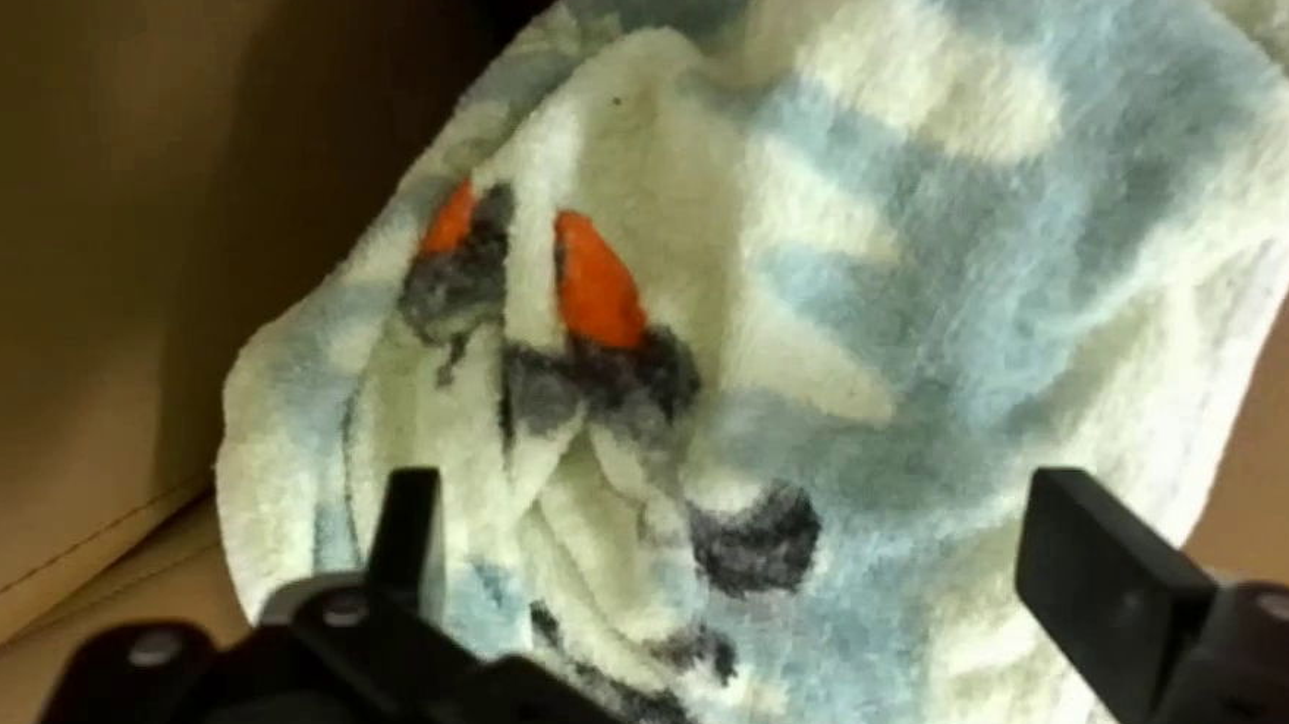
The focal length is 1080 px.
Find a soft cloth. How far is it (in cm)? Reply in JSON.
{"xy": [961, 244], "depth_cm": 16.5}
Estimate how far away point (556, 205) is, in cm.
19.9
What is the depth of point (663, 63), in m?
0.205
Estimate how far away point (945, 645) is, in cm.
18.6
